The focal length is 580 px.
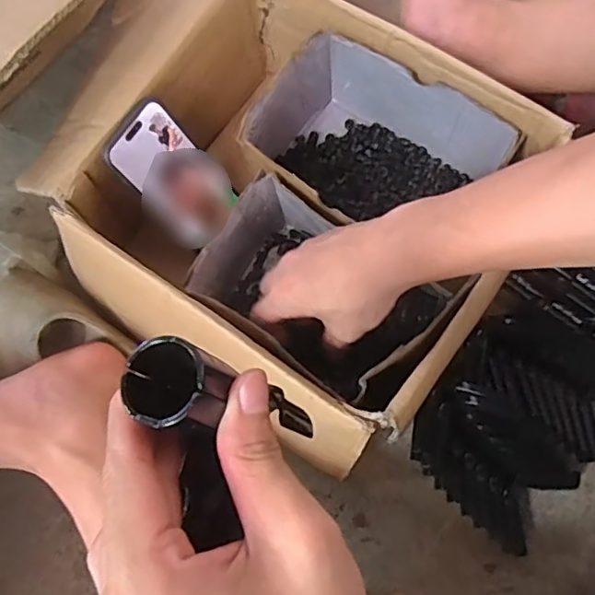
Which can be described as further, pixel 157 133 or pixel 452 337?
pixel 157 133

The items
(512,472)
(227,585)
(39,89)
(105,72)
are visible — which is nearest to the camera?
(227,585)

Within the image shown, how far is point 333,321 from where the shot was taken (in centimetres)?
41.8

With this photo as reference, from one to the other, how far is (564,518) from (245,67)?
51.8cm

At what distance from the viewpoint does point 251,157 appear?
511 mm

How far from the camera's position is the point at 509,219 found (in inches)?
13.12

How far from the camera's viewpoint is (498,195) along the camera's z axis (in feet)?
1.118

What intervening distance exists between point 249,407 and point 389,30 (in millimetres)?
412

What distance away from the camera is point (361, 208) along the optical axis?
22.81 inches

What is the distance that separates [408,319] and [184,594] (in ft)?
1.211

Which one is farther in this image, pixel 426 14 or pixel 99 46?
pixel 99 46

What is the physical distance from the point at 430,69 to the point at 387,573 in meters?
0.431

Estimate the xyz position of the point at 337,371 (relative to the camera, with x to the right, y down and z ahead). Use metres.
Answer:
(0.034, 0.063, 0.493)

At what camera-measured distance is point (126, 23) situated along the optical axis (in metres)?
0.562

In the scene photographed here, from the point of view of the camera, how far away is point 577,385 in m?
0.498

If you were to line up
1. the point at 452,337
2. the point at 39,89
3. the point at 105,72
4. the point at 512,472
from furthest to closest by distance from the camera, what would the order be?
the point at 39,89
the point at 105,72
the point at 512,472
the point at 452,337

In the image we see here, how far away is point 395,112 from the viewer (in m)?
0.578

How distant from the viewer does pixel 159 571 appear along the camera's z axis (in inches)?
6.70

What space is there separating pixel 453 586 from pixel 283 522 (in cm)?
36.8

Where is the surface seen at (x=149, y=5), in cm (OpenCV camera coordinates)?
(-14.2, -28.0, 56.0)

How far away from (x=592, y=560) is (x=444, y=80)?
16.62 inches

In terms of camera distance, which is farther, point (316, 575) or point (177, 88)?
point (177, 88)

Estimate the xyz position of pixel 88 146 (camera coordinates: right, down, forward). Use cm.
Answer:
(-17.2, -12.4, 48.0)
